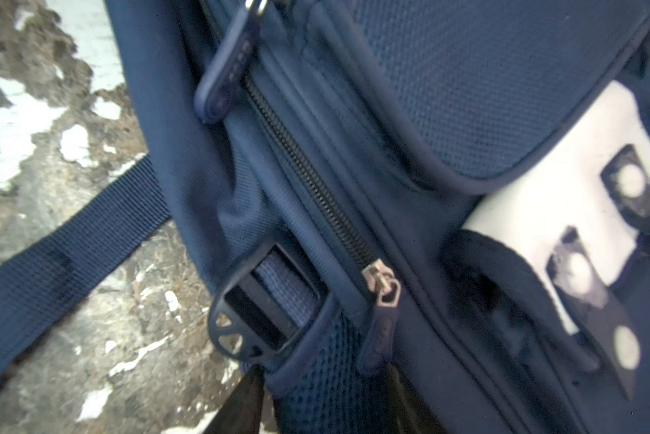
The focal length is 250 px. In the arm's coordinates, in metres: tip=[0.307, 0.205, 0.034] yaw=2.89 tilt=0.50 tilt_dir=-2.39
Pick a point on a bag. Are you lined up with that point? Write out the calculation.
Bag: pixel (338, 215)
Spot straight below the gripper: (320, 360)
Gap right in the image ≈ 0.003 m
Gap up in the image ≈ 0.053 m
Image right, in the arm's axes = (cos(yaw), sin(yaw)) = (cos(2.89), sin(2.89)) = (-0.969, 0.249)
Image up, in the arm's axes = (-sin(yaw), cos(yaw)) = (-0.249, -0.969)
Move = gap right × image right + gap up × image up = 0.003 × (-0.969, 0.249) + 0.053 × (-0.249, -0.969) = (-0.016, -0.051) m
Goal = tip + move = (0.307, 0.205) + (-0.016, -0.051) = (0.291, 0.154) m
Length of the move = √((-0.016)² + (-0.051)²) = 0.053 m
Lined up (within 0.02 m)? 0.053 ≥ 0.02, so no
